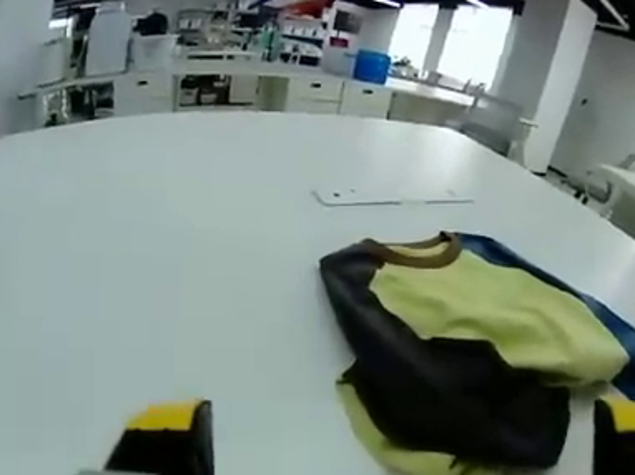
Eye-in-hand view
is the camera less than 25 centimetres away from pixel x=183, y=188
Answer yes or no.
No
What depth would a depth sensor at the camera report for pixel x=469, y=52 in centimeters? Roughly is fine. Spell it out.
Four hundred seventy-seven centimetres
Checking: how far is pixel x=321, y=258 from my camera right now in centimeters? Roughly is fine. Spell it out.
Thirty-eight centimetres
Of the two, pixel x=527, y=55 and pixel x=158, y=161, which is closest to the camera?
Pixel x=158, y=161
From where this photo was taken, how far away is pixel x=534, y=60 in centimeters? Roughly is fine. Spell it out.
Three hundred twenty-nine centimetres
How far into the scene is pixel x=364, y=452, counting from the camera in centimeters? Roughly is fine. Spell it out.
Twenty centimetres
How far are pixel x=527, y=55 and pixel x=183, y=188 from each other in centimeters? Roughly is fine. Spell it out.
Four hundred fifty-two centimetres
